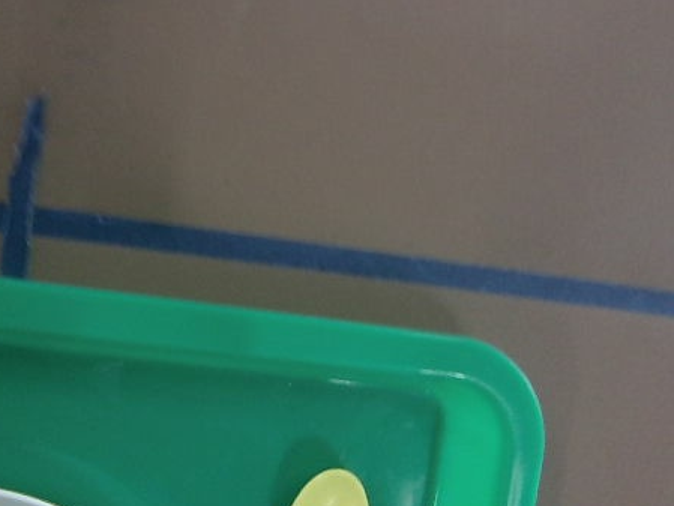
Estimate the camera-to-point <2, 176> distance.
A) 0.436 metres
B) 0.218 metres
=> B) 0.218 metres
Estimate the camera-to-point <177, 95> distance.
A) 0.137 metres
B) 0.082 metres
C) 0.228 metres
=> C) 0.228 metres
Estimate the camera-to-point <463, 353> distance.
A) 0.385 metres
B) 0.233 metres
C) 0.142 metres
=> B) 0.233 metres
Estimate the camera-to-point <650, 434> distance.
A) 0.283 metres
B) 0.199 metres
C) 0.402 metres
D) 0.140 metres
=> A) 0.283 metres
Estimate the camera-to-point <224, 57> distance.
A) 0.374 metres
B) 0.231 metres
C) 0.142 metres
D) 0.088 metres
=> B) 0.231 metres
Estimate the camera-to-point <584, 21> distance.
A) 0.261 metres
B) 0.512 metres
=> A) 0.261 metres
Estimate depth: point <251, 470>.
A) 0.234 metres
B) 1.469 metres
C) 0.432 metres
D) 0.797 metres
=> A) 0.234 metres
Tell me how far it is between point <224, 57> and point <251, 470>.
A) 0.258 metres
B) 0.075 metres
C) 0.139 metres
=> C) 0.139 metres
